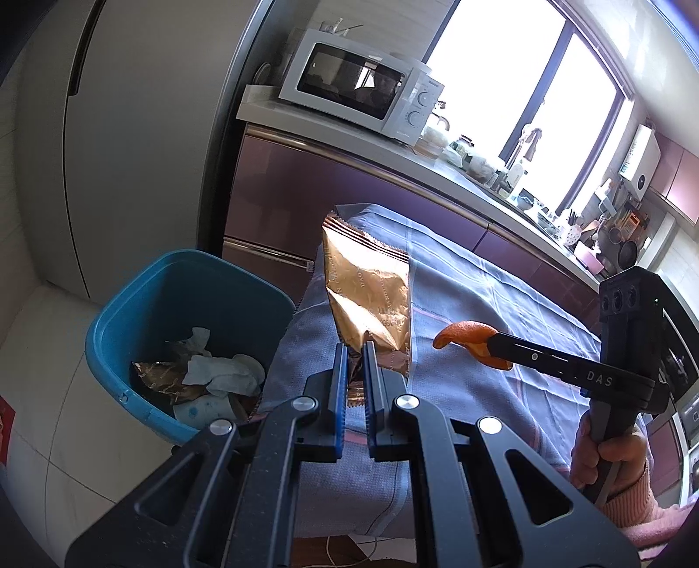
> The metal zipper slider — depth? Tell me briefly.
There isn't a metal zipper slider in this view.
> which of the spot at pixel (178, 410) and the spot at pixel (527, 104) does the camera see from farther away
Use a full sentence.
Depth comparison of the spot at pixel (178, 410) and the spot at pixel (527, 104): the farther is the spot at pixel (527, 104).
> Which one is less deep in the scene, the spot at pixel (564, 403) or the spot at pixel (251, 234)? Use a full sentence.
Between the spot at pixel (564, 403) and the spot at pixel (251, 234), the one that comes first in depth is the spot at pixel (564, 403).
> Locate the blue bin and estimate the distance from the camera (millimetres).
(130, 314), 216 mm
